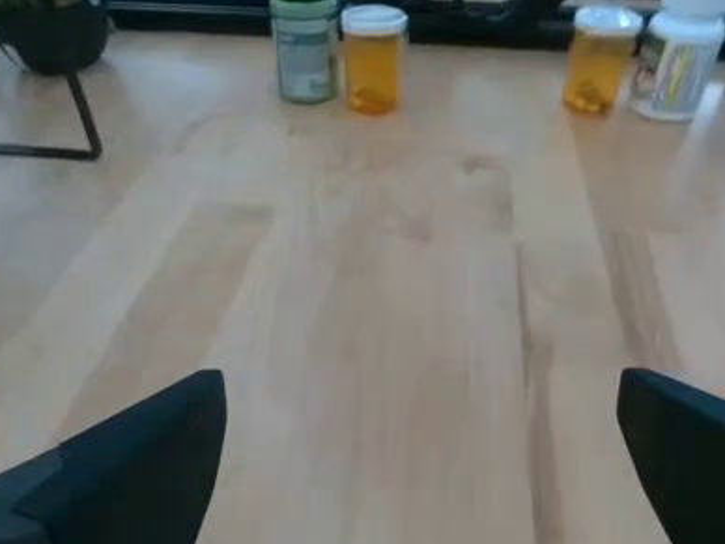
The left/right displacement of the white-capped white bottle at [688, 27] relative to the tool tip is 20.1 centimeters to the right.
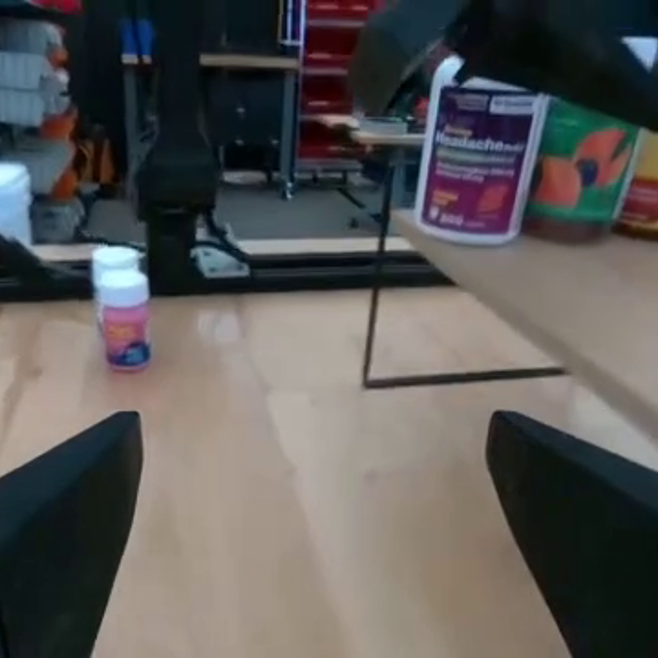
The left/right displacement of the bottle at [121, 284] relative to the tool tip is 11.8 centimeters to the left.
